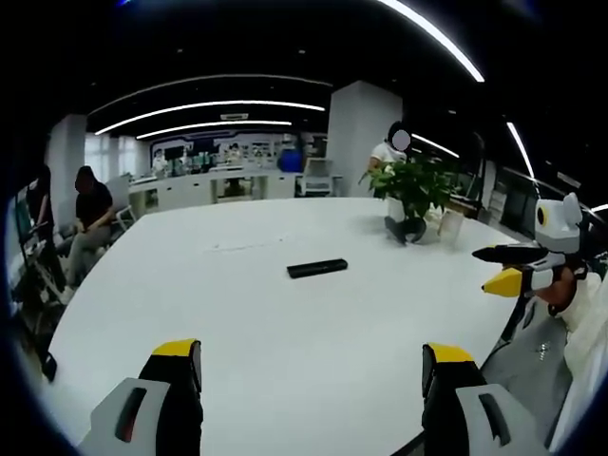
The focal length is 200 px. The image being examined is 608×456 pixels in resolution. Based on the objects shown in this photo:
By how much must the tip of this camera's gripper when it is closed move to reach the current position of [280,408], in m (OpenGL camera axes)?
(-0.038, -0.147, -0.056)

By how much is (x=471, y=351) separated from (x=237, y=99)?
4527 mm

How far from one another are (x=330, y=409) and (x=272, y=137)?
511.9 cm

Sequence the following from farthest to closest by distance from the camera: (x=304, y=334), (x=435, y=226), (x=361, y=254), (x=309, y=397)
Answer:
(x=435, y=226) > (x=361, y=254) > (x=304, y=334) > (x=309, y=397)

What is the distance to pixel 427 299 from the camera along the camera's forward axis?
14.98 inches

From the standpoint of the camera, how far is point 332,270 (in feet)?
1.567

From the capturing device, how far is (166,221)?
0.723 meters

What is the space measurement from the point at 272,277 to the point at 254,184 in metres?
2.948

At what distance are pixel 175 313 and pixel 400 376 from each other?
0.393 metres

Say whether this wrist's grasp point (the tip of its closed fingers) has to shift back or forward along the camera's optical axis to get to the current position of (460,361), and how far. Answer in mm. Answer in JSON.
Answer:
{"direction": "back", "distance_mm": 57}

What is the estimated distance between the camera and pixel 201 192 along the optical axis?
6.984 ft

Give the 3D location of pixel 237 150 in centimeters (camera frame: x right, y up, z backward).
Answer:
(-184.3, 222.1, -418.6)

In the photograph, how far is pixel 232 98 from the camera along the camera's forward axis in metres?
2.978

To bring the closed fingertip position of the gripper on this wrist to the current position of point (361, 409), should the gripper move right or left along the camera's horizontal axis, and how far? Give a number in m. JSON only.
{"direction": "right", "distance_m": 0.060}

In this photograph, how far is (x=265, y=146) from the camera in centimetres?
437.1

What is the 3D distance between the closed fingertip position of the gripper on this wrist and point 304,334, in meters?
0.198

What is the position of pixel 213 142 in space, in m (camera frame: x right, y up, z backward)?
(-2.399, 2.414, -3.902)

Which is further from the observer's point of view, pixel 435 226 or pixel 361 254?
pixel 435 226

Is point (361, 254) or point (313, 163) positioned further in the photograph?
point (313, 163)

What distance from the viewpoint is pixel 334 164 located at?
10.008 feet

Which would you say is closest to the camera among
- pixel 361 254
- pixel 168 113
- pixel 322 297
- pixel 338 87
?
pixel 322 297

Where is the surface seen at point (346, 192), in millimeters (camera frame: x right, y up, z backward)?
(466, 746, -2842)

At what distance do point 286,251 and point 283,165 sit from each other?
8.303 feet

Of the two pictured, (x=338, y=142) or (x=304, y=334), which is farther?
(x=338, y=142)

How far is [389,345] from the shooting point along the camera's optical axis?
27.9 centimetres

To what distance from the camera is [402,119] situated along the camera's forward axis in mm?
2465

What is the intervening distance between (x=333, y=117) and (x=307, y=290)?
10.935 feet
